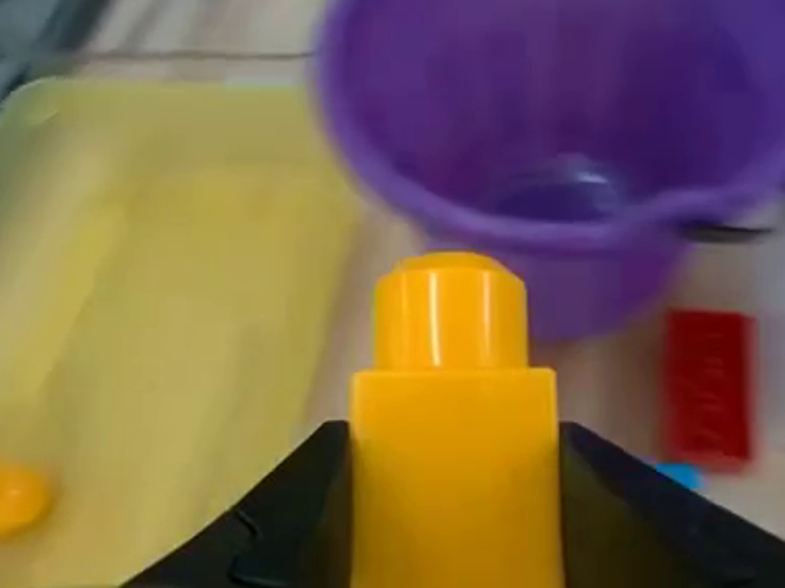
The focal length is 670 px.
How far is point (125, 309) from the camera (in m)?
0.357
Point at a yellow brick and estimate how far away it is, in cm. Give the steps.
Position in the image: (452, 466)
Edges: (353, 444), (558, 442)
Apparent size = √((558 - 353)² + (444 - 442)²) = 205 px
Physical size ≈ 3.0 cm
Depth = focal length × physical size / apparent size = 670 × 3.0 / 205 = 9.8 cm
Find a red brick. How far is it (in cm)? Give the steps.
Position in the image: (705, 381)
Edges: (708, 311), (708, 468)
Apparent size = 468 - 311 = 157 px
Physical size ≈ 6.6 cm
Depth = focal length × physical size / apparent size = 670 × 6.6 / 157 = 28.2 cm
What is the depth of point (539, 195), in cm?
33.5
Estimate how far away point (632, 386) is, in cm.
29.5
